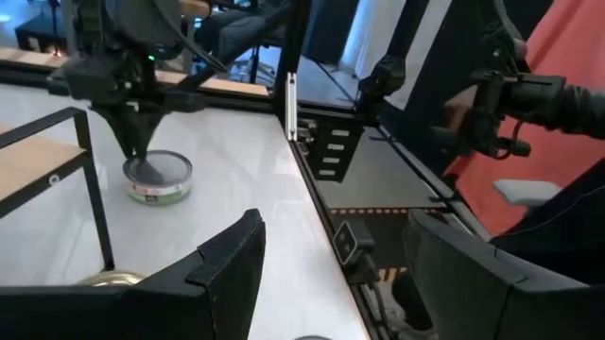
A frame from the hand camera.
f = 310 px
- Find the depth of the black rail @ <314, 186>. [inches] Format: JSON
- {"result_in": 21.1}
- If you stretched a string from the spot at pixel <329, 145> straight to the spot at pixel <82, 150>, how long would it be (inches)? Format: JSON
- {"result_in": 24.8}
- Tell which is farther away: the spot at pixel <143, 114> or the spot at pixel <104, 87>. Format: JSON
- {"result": "spot at pixel <143, 114>"}
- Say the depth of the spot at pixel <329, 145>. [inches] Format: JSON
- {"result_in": 32.2}
